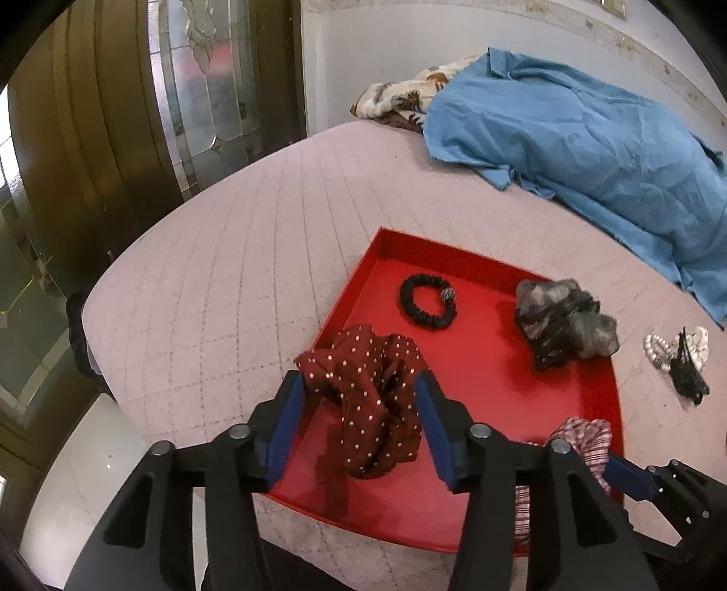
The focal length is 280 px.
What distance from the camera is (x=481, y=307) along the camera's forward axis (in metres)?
0.23

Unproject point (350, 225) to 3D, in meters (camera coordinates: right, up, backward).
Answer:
(-0.012, 0.094, -0.324)

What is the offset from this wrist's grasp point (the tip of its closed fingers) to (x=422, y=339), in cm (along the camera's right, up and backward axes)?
(4.8, 0.8, -8.0)

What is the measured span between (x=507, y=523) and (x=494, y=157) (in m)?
0.60

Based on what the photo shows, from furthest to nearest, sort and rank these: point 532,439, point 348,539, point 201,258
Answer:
point 201,258
point 532,439
point 348,539

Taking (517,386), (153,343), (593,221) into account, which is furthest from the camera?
(593,221)

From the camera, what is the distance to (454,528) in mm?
118

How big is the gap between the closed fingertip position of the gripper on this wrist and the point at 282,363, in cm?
8.8

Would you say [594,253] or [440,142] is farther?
[440,142]

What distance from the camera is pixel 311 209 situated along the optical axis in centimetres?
35.1

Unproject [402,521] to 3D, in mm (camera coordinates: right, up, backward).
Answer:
(24, -124, -123)

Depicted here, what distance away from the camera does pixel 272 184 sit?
41.4cm

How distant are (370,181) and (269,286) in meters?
0.26

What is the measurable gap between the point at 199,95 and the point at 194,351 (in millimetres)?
801

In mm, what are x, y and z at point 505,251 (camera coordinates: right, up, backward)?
(177, 66, -306)

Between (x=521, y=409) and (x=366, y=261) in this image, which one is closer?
(x=521, y=409)

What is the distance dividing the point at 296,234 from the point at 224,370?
7.02 inches

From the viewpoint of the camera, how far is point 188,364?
7.71 inches

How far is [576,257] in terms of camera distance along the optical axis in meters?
0.31

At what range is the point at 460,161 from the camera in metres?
0.46

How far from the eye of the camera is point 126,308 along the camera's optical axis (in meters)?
0.24

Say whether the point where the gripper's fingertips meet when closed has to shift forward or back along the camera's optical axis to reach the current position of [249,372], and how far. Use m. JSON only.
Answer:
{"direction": "forward", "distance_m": 0.060}

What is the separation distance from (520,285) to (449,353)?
0.304ft

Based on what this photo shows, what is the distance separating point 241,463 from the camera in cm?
6.4

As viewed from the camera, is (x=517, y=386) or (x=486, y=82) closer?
(x=517, y=386)

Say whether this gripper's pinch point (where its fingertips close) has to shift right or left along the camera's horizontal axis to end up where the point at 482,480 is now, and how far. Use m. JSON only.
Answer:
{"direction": "right", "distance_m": 0.030}

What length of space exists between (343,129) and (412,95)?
20.3 centimetres
